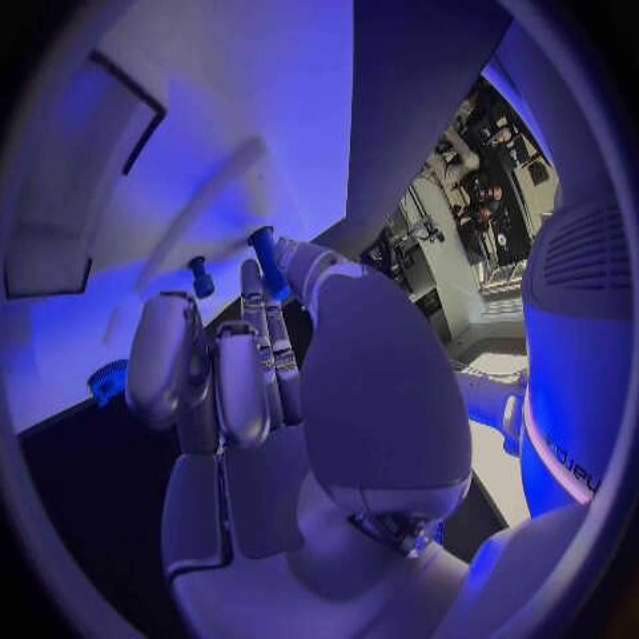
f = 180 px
distance camera the surface at (184, 244)
Use centimeters. No need to be exact. 8 cm.
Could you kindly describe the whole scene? A jointed robotic hand fills the middle of a round, fisheye-style view, with a blue cylindrical piece by its thumb and other blue pieces nearby. A pale surface lies beyond the fingers, and much of the scene is tinted blue-violet. On the right are a rounded white robot part with vent slots and a cluttered background area.
Please tell me the depth of the surface at (332, 225) as seen from the camera. Use centimeters. No need to be exact. 22 cm.
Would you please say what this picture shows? A robotic hand is reaching toward small blue pieces on a pale surface, seen through a round wide-angle view.
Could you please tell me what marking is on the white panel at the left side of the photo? Black corner lines
Estimate the distance that separates the surface at (176, 281) and the surface at (364, 133). Use centimeters. No need to be exact. 15 cm.
